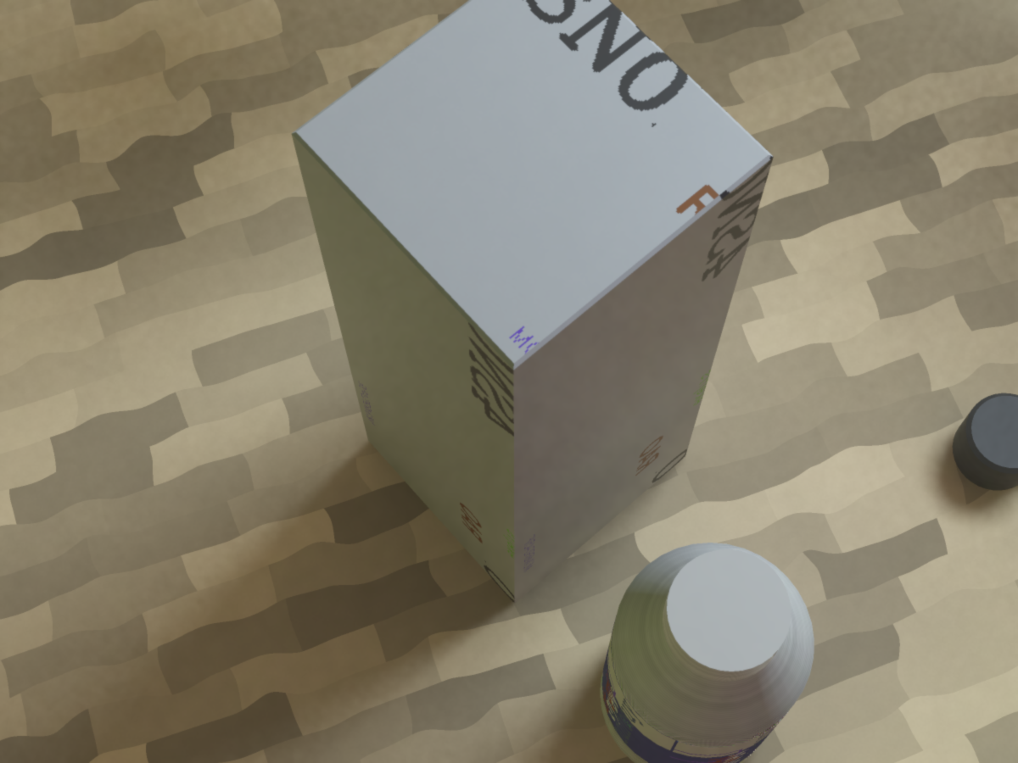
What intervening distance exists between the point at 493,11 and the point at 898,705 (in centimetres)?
26.2

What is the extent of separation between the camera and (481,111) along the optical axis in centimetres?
36.5

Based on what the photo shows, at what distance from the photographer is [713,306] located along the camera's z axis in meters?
0.425

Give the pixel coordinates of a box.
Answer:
(530, 266)

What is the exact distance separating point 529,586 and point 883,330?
0.145 metres

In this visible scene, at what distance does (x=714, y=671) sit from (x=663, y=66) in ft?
0.480

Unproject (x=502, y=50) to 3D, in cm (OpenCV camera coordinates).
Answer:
(-0.1, -7.0, 37.0)

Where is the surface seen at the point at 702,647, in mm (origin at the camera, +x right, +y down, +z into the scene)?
(46, 64, 417)

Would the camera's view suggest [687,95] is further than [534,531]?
No

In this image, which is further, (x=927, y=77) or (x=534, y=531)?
(x=927, y=77)

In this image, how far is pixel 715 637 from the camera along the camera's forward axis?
418 millimetres

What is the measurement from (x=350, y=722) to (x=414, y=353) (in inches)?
6.26

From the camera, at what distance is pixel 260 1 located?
61.1cm

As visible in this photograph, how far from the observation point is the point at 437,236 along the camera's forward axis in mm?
355

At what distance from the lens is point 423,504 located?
1.794ft

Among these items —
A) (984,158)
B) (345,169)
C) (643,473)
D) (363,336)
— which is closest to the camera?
(345,169)

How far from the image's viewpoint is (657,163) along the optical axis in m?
0.361

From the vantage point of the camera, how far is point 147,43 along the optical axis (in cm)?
60.6
